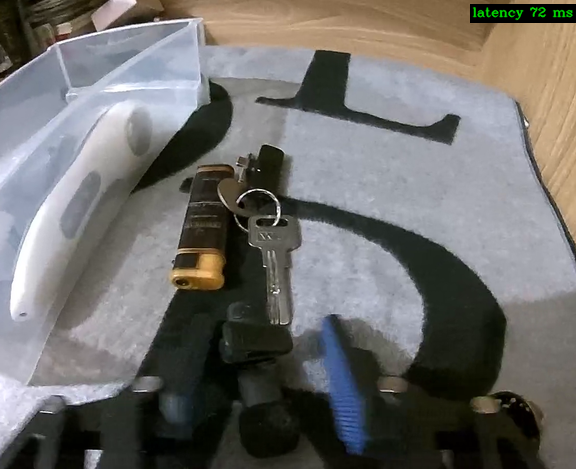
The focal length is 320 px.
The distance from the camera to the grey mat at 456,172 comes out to 7.8 in.
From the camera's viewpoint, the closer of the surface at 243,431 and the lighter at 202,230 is the surface at 243,431.
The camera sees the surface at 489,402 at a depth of 2.7 in.
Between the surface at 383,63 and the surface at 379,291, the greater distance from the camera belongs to the surface at 383,63.
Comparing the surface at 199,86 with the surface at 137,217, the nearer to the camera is the surface at 137,217.
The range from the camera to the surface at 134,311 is 5.0 in.
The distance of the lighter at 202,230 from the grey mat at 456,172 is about 6.7 in.
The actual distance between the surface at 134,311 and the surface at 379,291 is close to 4.3 in.
